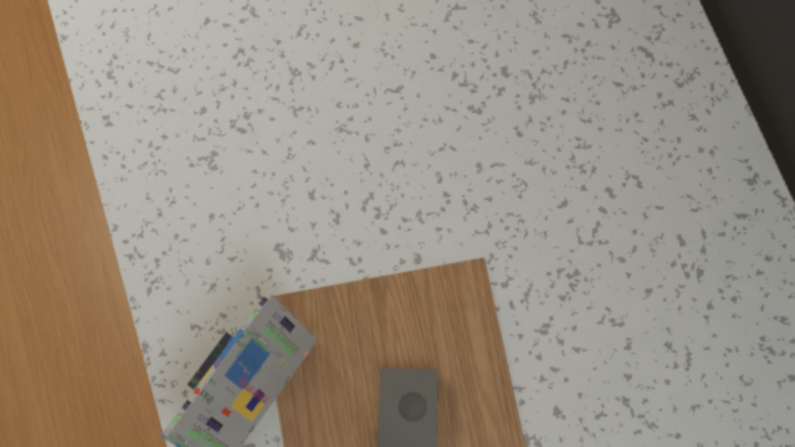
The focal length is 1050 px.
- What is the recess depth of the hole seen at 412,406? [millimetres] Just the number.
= 7
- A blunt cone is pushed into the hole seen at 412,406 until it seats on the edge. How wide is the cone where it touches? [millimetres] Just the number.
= 30
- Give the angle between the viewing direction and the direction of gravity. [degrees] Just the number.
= 17
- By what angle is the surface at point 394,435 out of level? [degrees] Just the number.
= 0
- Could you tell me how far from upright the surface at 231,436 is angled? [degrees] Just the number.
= 23
